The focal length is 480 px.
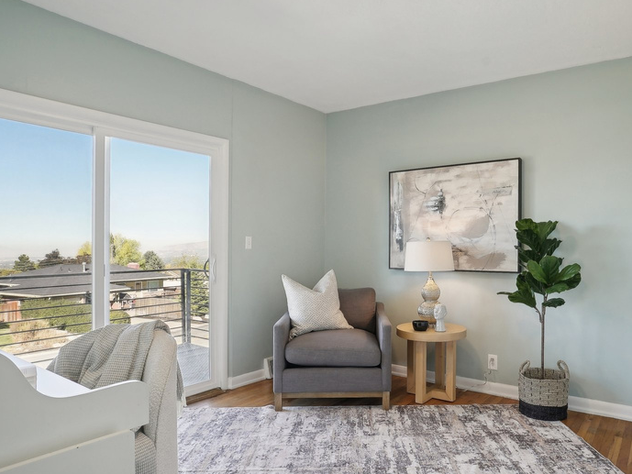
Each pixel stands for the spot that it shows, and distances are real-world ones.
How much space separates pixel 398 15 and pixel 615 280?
7.53 feet

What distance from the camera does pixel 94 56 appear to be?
3153 mm

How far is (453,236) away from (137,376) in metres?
2.72

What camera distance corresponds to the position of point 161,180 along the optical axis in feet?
12.0

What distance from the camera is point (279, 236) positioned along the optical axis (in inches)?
173

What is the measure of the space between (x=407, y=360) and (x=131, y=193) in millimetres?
2445

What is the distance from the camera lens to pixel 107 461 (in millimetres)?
1503

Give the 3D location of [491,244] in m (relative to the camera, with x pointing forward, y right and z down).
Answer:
(3.67, 1.40, 0.06)

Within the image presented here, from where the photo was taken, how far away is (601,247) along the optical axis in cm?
321

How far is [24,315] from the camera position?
2936 mm

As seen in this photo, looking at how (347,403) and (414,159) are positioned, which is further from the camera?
(414,159)

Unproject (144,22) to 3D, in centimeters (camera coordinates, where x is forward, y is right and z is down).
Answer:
(301, -101, -129)

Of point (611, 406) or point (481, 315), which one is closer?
point (611, 406)

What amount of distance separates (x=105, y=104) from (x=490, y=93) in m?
2.82

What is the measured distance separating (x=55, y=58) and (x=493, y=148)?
10.0 feet

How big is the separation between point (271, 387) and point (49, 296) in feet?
5.91

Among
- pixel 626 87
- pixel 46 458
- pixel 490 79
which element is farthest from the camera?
pixel 490 79

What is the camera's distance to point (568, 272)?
2.99m

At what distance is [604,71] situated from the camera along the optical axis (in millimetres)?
3217

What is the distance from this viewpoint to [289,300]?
3.84 m

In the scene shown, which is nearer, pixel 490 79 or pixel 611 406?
pixel 611 406

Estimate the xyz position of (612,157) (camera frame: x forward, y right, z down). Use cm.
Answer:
(317, 209, -56)

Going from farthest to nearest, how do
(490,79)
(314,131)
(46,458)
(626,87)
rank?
(314,131) → (490,79) → (626,87) → (46,458)
